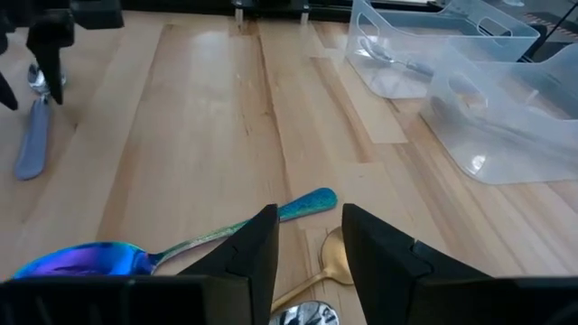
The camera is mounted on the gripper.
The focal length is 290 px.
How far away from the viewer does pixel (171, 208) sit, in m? 0.220 metres.
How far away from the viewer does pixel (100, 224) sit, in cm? 20.4 centimetres.
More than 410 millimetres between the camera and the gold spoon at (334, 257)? Nope.
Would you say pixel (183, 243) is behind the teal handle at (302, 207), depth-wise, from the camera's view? Nope.
